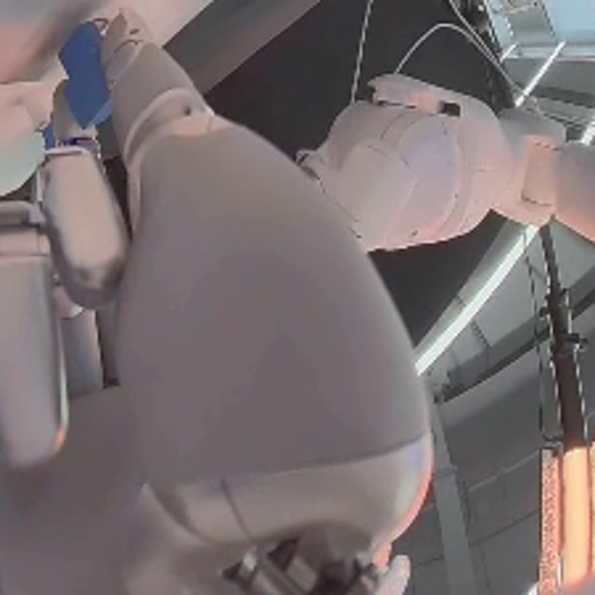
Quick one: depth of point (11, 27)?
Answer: Approx. 67 mm.
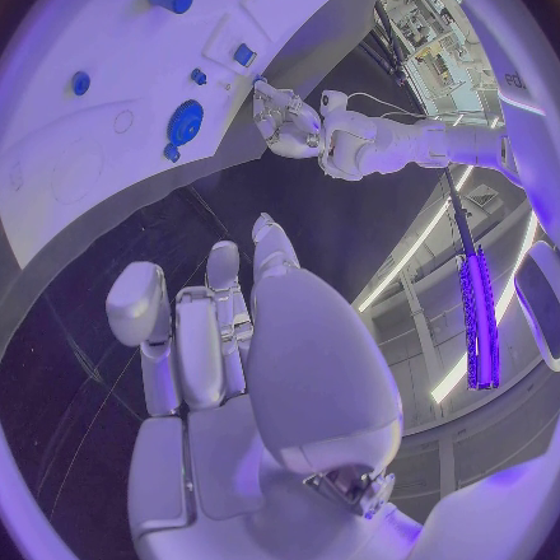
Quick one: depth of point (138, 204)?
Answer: Approx. 234 mm.
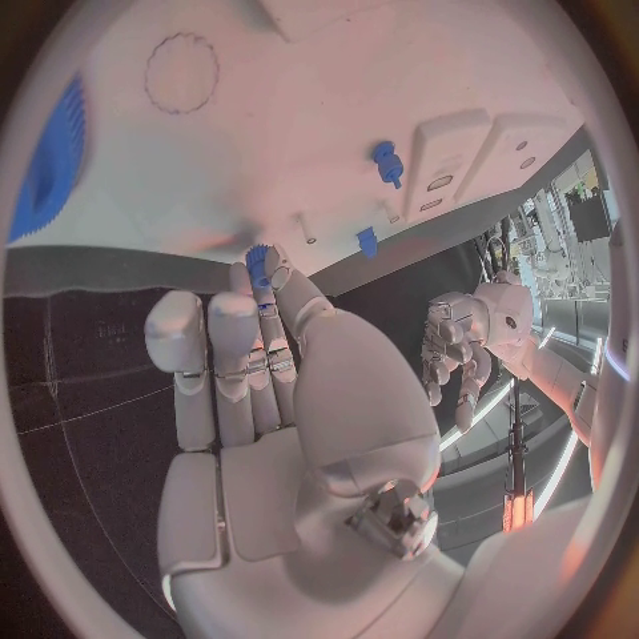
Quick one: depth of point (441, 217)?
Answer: Approx. 213 mm.
